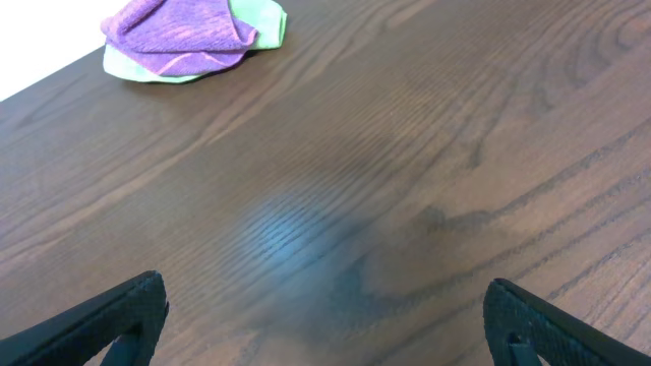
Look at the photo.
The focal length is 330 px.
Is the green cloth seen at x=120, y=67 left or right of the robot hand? left
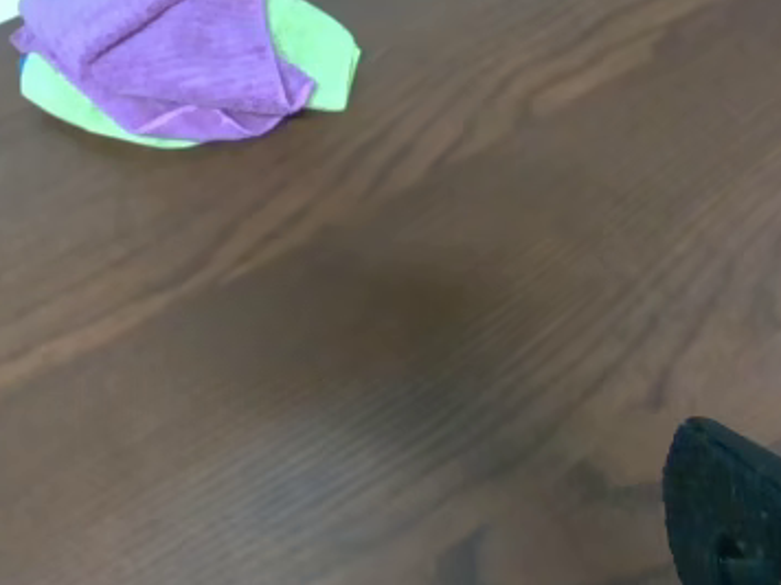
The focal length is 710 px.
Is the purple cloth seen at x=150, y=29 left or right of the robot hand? left
